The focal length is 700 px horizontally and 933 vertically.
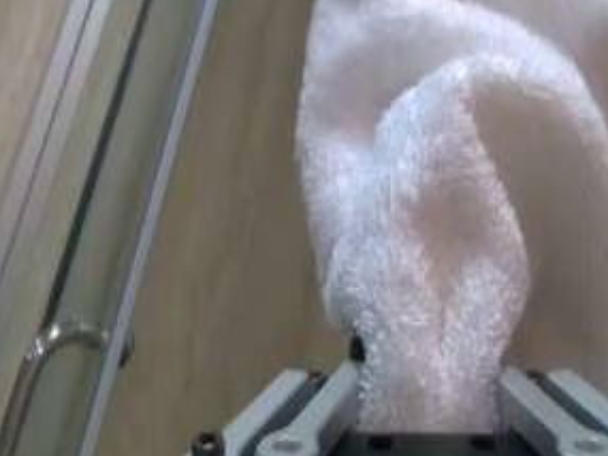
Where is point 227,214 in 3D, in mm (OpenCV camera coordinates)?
(-113, -18, 1074)

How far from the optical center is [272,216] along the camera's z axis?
111.5 cm

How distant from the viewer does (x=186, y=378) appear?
3.368 feet

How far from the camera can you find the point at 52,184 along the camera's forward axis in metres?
0.955

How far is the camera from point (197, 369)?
1.036 metres

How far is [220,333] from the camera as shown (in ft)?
3.467

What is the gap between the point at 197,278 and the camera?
3.415 ft

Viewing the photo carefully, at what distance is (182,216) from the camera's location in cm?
102.7

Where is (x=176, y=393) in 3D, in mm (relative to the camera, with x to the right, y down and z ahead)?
(-174, 168, 1014)

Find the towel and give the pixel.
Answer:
(545, 96)

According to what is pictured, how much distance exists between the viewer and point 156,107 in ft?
1.941

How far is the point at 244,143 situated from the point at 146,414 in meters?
0.327

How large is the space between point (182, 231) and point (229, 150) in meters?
0.122
